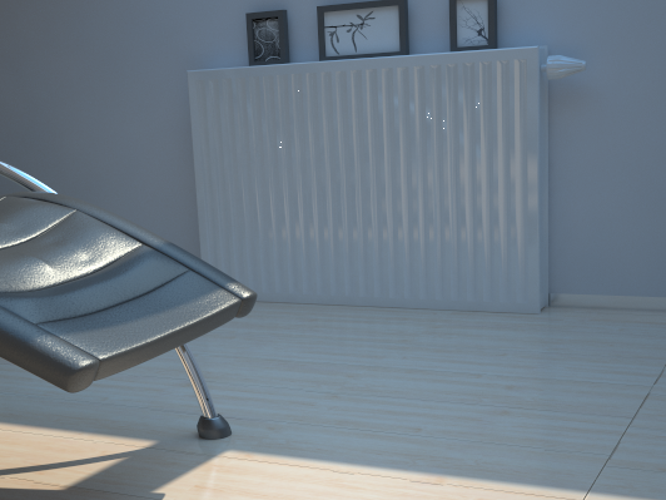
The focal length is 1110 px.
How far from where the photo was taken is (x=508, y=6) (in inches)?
137

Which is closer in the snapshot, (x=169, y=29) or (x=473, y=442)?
(x=473, y=442)

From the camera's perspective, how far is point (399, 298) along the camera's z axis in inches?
143

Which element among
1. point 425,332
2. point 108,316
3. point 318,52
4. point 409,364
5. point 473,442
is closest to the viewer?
point 108,316

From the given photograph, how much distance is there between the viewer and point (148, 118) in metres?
4.07

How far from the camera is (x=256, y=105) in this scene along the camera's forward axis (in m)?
3.74

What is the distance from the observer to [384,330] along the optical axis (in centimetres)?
335

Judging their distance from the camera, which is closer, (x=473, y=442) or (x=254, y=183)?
(x=473, y=442)

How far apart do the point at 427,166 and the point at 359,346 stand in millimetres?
682

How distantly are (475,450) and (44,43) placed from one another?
2.66m

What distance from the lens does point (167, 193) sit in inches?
161

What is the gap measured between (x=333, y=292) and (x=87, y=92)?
49.3 inches

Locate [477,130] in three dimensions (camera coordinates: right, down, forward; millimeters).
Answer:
(434, -357, 3448)

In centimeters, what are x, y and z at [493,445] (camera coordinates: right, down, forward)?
(33, 40, 229)

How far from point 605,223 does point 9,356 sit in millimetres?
2205

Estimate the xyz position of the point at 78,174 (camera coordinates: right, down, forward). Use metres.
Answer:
(-0.98, -0.29, 4.24)

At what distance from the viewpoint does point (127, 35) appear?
13.3 ft

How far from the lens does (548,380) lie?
2.75 meters

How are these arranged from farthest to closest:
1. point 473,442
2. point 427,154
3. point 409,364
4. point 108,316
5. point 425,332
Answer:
point 427,154 > point 425,332 > point 409,364 > point 473,442 > point 108,316

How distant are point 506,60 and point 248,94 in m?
0.87

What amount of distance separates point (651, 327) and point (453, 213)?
69cm

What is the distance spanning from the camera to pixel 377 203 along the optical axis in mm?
3623
